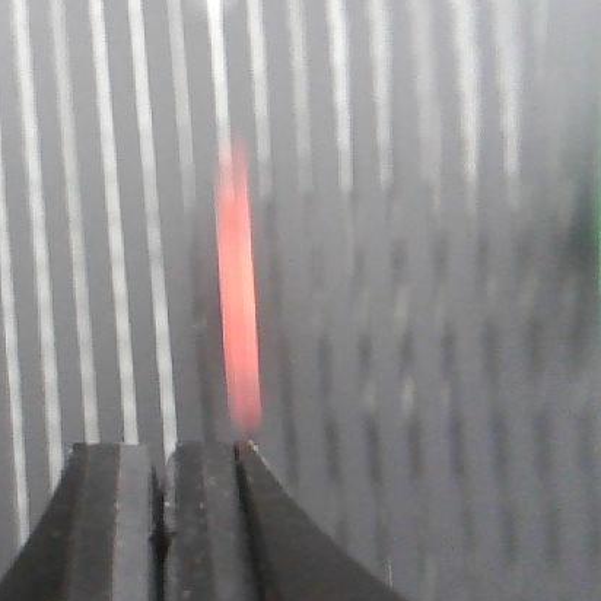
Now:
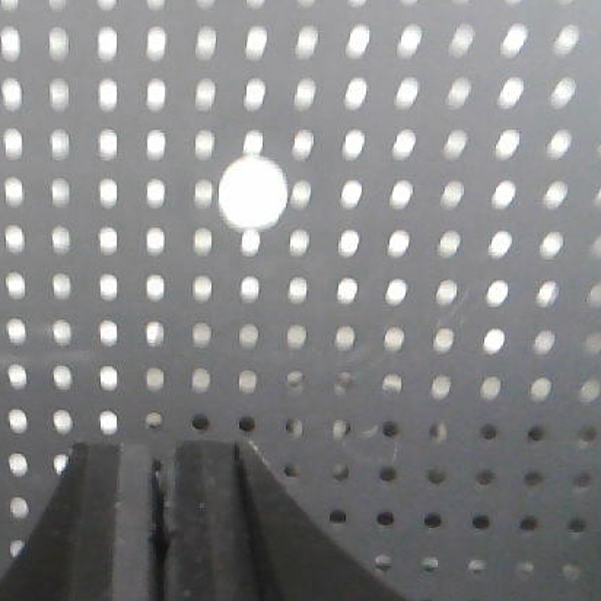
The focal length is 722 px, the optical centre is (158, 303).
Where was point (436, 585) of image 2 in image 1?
[413, 352]
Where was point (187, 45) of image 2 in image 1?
out of view
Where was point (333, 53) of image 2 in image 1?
out of view
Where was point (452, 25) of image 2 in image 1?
out of view
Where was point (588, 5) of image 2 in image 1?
out of view
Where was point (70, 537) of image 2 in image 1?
on the gripper
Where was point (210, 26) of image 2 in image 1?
out of view
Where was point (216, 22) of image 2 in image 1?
out of view
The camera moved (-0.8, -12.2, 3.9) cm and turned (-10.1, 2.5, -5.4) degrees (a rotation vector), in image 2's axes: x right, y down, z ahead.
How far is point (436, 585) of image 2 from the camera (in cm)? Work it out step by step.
Same point in image 1: (413, 352)
Lens distortion: small
Without the rotation = (413, 352) rotated by (10.1, -2.5, 5.4) degrees = (379, 247)
Disparity in y = 247 - 585 = -338 px
Pixels from centre = 247 - 303 = -56 px
Depth = (focal length × move down - pixels from centre × move ahead) / disparity = (722 × (-12.2) - (-56) × 3.9) / (-338) = (-8808.4 - (-218.4)) / (-338) = -8590 / (-338) = 25.4 cm
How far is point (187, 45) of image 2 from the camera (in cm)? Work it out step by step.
Same point in image 1: out of view, so can't triangulate
Depth by eye ≈ 23.3 cm
